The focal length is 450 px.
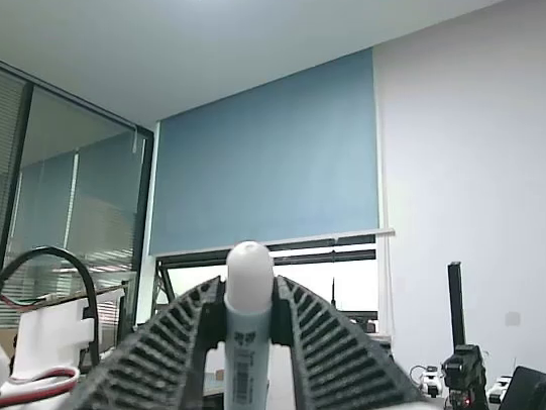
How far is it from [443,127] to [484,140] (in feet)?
0.677

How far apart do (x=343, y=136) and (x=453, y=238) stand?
825mm

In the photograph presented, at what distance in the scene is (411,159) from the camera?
7.217 feet

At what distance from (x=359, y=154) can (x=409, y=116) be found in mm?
315

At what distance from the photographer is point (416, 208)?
213.6 cm

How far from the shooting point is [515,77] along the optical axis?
1.954 metres

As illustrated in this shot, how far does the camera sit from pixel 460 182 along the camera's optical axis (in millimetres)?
2027

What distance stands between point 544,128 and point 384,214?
776 mm

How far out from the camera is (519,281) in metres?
1.799

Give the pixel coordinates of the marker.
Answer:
(247,344)

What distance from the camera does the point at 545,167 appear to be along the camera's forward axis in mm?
1820

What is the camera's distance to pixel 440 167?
6.888 ft

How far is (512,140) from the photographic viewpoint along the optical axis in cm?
192.2

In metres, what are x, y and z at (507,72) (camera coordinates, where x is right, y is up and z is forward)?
(1.030, 0.584, 1.981)

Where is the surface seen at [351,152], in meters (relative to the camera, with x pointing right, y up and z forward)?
(0.424, 0.280, 2.435)
